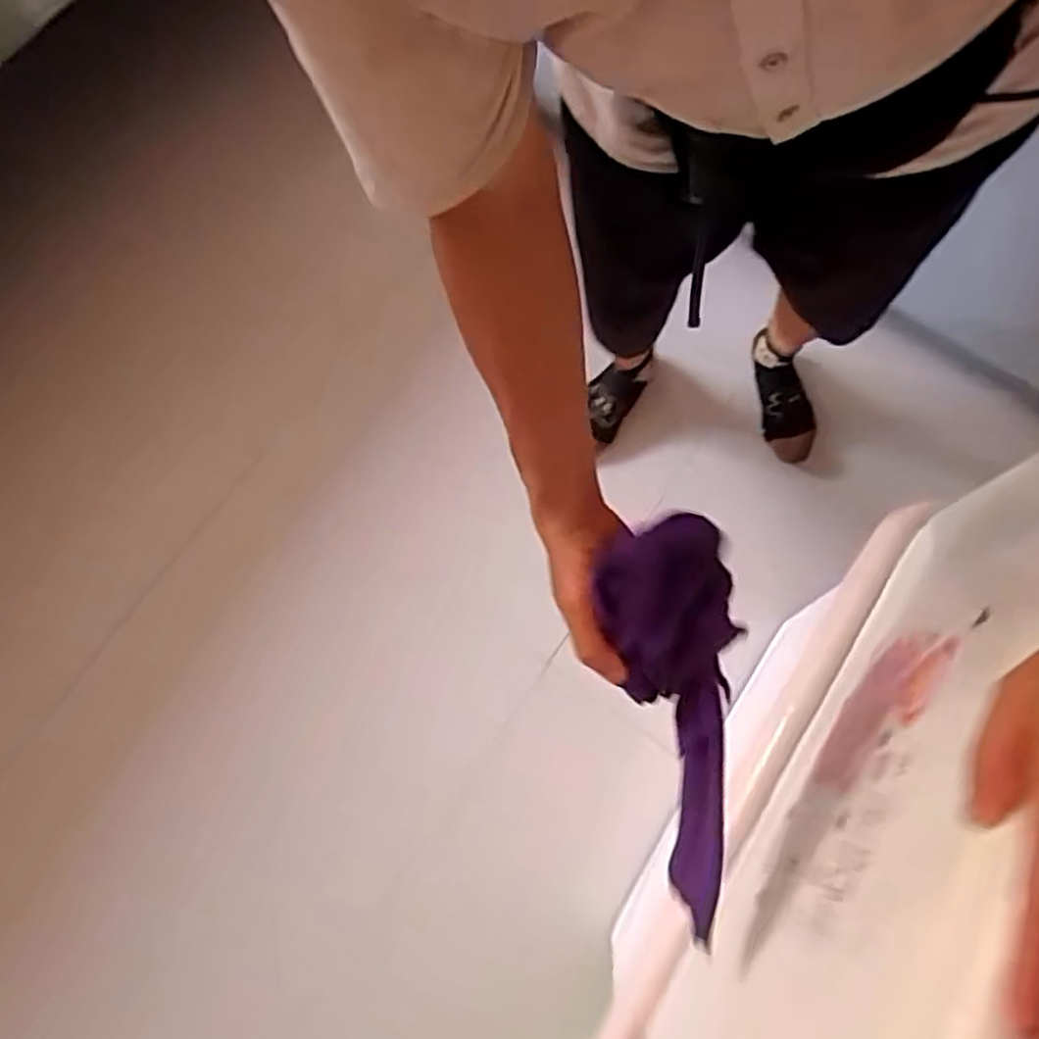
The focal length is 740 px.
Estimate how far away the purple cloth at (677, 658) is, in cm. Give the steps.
Opposite edges: (613, 541), (707, 945)
Real size ≈ 27.1 cm
Apparent size = √((707 − 613)² + (945 − 541)²) = 415 px
Depth = focal length × real size / apparent size = 740 × 27.1 / 415 = 48.3 cm
